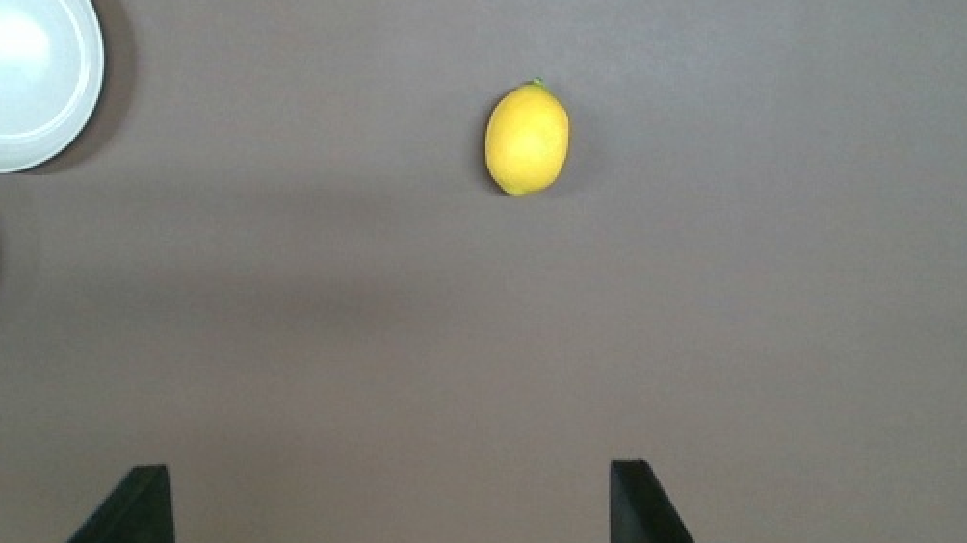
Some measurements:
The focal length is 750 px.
### The lemon at x=528, y=122, left of the hand or right of it?
a) left b) right
b

### vertical offset, wrist-cam image, gripper line to the lemon at x=528, y=122
a) up by 72 mm b) down by 72 mm
a

### What depth does the camera see the lemon at x=528, y=122 at?
a) 292 mm b) 78 mm c) 151 mm d) 564 mm
d

